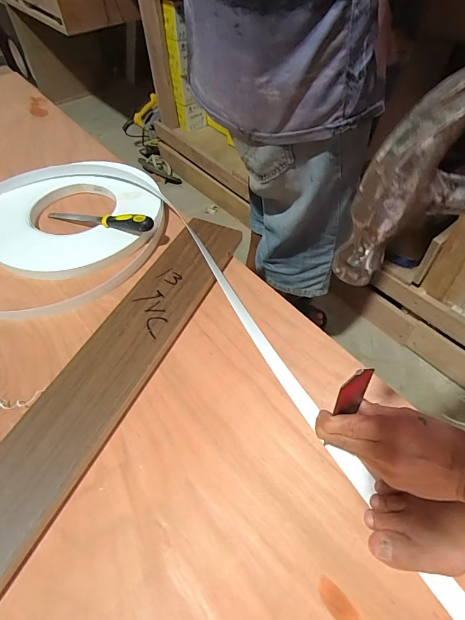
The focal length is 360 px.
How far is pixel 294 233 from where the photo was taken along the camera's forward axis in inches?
24.32

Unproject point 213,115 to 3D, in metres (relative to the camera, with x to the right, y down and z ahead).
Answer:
(-0.028, -0.290, 0.533)

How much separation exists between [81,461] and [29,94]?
111.2cm

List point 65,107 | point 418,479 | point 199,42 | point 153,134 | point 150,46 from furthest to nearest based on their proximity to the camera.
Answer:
point 65,107
point 153,134
point 150,46
point 199,42
point 418,479

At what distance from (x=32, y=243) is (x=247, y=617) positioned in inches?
23.99

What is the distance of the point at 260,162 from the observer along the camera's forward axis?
1.723 feet

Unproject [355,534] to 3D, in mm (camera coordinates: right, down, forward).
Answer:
(126, 230, 366)

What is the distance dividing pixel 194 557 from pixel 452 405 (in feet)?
2.613

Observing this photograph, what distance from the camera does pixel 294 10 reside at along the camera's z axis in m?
0.371

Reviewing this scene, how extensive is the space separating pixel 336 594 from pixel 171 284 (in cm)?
42.9

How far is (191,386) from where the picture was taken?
473 mm

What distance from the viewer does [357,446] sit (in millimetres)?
347

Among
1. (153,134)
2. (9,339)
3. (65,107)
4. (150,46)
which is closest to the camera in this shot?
(9,339)

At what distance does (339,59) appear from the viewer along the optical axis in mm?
406

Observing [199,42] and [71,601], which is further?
[199,42]

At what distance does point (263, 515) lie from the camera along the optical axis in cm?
38.1

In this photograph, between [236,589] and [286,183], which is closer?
[236,589]

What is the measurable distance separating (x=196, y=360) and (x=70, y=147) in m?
0.720

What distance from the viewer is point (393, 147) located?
153 mm

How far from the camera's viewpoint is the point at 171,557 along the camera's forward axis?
35.8 cm

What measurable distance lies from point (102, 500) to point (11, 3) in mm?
2161

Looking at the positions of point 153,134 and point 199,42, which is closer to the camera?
point 199,42

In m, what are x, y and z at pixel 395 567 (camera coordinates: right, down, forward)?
(0.156, 0.247, 0.344)
